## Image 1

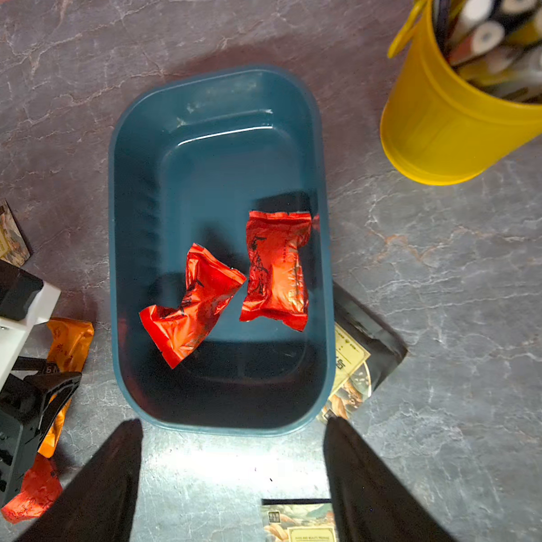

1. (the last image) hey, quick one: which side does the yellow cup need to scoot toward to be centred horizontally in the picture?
left
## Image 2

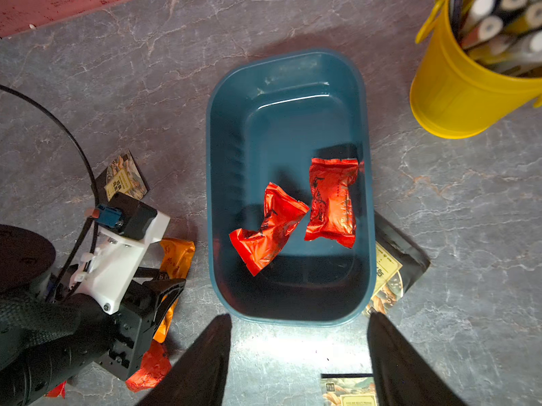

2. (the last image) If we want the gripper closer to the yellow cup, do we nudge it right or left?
right
